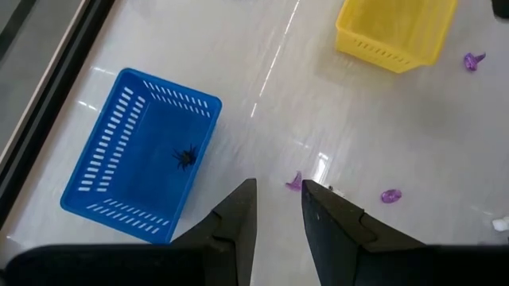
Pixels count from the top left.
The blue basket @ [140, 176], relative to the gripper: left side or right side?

left

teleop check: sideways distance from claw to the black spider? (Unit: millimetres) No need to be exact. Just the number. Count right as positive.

-95

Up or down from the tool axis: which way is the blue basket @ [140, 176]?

down

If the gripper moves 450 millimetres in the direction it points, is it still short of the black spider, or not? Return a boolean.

False

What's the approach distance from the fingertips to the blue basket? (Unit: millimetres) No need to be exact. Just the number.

174

